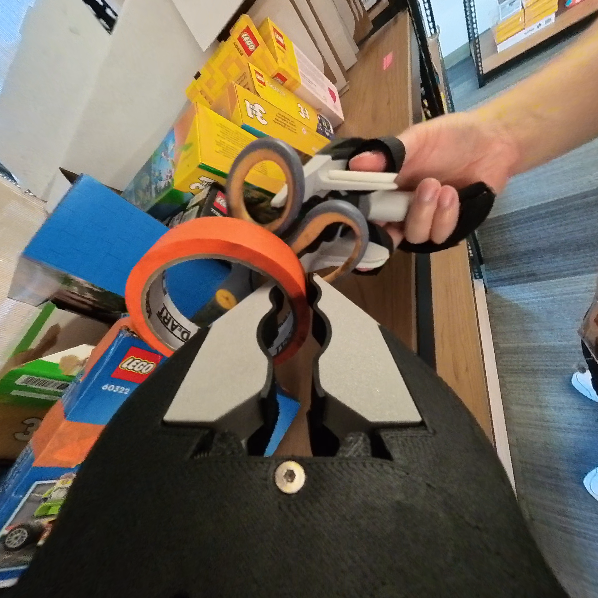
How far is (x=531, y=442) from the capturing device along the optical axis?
0.943 metres

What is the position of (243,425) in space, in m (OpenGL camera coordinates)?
(-0.015, -0.035, -0.069)

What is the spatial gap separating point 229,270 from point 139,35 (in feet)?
1.041

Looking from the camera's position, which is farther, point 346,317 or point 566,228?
point 566,228

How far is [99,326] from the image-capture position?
0.819 feet

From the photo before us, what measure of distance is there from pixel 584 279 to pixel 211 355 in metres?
1.582

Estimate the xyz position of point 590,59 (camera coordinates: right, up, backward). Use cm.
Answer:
(18.9, 15.5, -16.7)

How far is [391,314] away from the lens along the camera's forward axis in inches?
8.87

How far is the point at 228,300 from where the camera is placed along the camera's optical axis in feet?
0.541

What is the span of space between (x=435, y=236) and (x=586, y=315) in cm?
52.3

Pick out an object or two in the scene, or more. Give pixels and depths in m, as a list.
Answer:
- wooden shelf [381, 96]: 0.423 m
- blue box [93, 233]: 0.189 m
- orange tape roll [218, 253]: 0.109 m
- scissors [267, 188]: 0.289 m

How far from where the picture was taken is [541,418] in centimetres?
95.6

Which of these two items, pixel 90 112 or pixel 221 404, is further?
pixel 90 112

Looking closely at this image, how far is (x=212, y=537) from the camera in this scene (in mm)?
42

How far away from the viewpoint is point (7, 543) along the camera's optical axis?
0.126 meters

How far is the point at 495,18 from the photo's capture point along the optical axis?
1.876 m

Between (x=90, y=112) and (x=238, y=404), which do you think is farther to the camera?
(x=90, y=112)

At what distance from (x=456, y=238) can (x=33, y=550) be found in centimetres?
32.1
